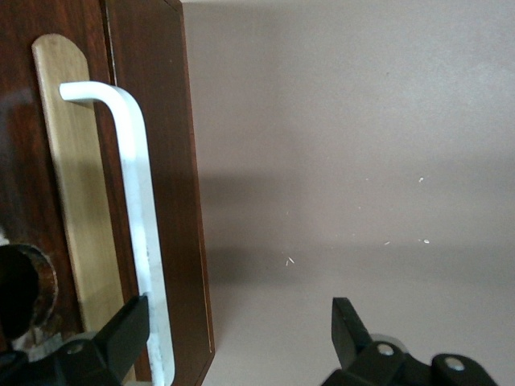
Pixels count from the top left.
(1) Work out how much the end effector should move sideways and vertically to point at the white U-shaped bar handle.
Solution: About 4.8 cm to the left and 10.2 cm up.
